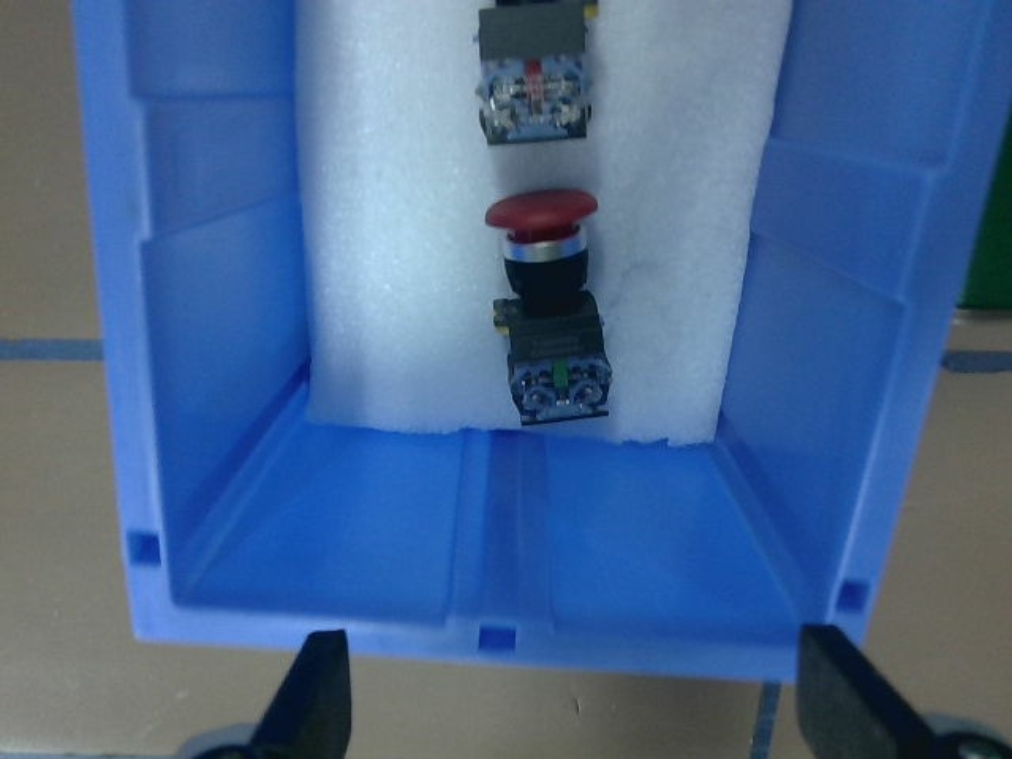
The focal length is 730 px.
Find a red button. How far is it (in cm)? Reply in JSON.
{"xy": [535, 217], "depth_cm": 24.2}
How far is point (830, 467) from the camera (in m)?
0.200
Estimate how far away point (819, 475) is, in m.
0.206
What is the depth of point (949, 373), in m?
0.325
